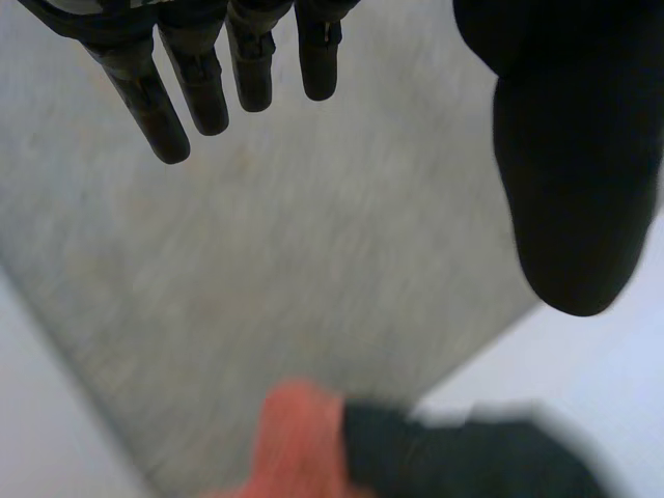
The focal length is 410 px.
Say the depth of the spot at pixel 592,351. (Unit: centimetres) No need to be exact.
42 centimetres

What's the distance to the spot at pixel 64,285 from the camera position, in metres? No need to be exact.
0.50 metres

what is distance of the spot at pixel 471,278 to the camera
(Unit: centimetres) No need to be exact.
60 centimetres

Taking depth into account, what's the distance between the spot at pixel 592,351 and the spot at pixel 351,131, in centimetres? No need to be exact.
40 centimetres

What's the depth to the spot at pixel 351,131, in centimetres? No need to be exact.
58 centimetres

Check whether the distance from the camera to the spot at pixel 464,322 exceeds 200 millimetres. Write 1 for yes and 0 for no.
1

